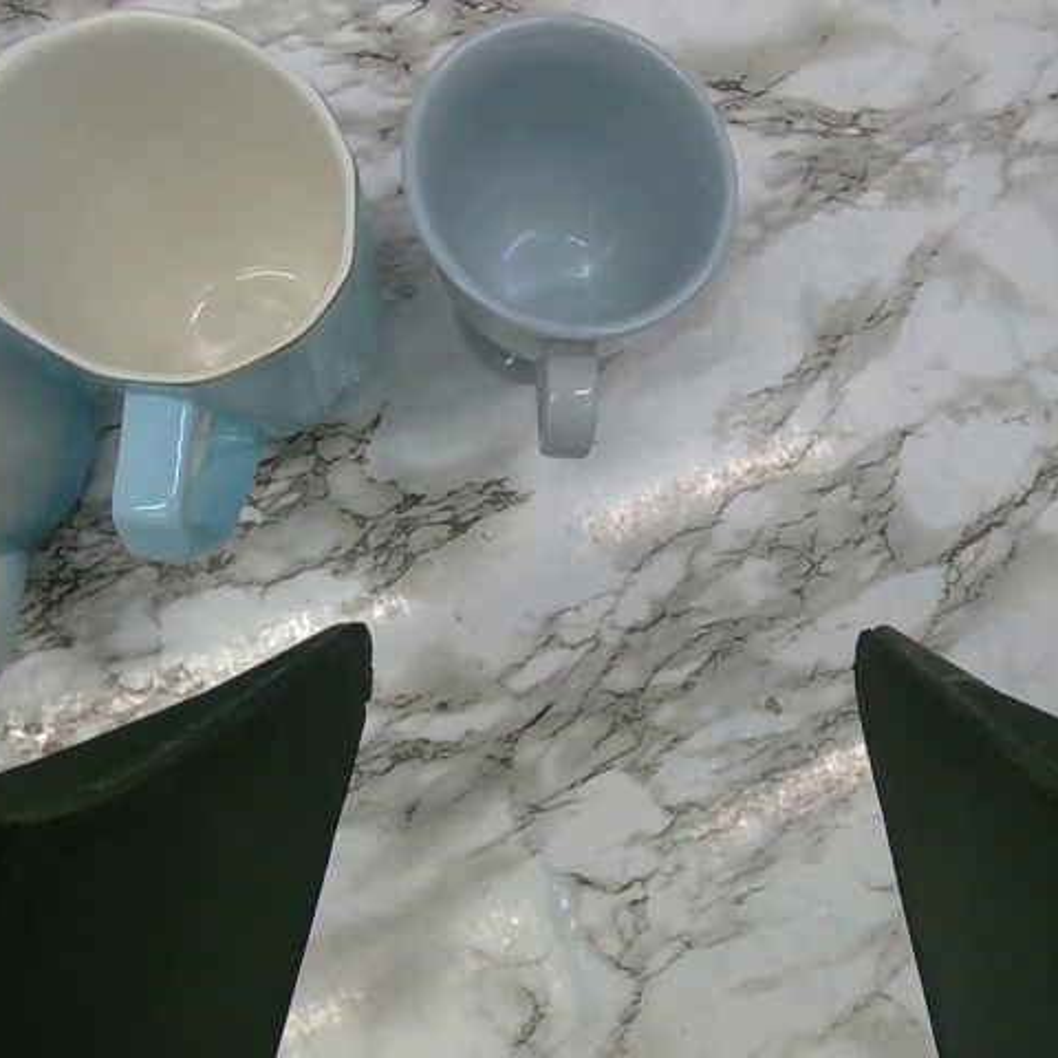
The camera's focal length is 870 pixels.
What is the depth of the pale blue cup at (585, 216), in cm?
23.0
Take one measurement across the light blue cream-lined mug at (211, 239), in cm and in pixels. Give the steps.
True span ≈ 7.7 cm
Endpoints: (37, 343), (352, 156)
Span in pixels = √((352 − 37)² + (343 − 156)²) = 366 px
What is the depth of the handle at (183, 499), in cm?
20.4
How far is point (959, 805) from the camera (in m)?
0.102
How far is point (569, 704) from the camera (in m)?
0.303
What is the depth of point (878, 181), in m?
0.344
